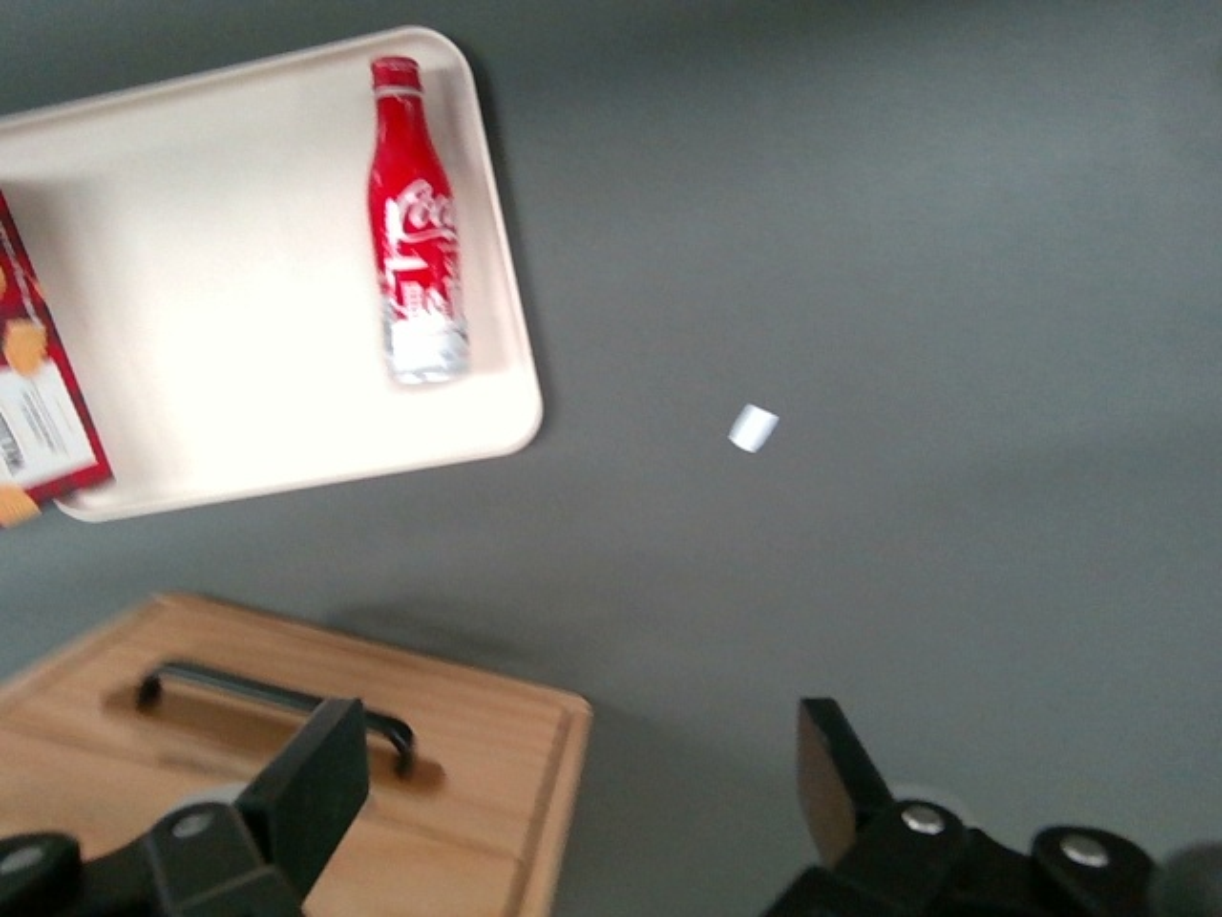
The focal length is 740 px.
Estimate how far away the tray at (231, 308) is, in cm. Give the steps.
Physical span ≈ 28.1 cm
Edges: (229, 68), (307, 485)
Span in the image = √((307 − 229)² + (485 − 68)²) = 424 px
Depth = focal length × physical span / span in the image = 740 × 28.1 / 424 = 49.0 cm
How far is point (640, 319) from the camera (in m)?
0.490
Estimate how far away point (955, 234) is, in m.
0.462
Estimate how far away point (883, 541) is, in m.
0.514
